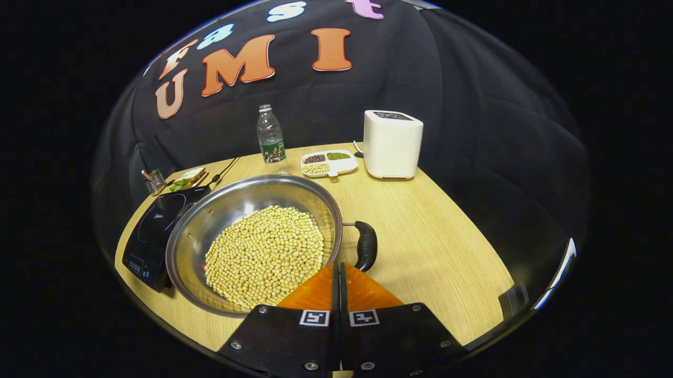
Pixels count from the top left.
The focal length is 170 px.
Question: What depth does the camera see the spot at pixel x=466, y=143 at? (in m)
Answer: 0.485m from the camera.

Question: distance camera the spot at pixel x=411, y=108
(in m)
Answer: It's about 0.576m away.

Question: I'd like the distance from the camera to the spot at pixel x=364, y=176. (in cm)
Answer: I'd say 38.9cm.

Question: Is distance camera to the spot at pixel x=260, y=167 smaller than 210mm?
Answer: Nope.

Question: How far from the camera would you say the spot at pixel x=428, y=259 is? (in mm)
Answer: About 191mm from the camera.

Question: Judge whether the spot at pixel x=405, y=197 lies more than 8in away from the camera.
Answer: Yep.

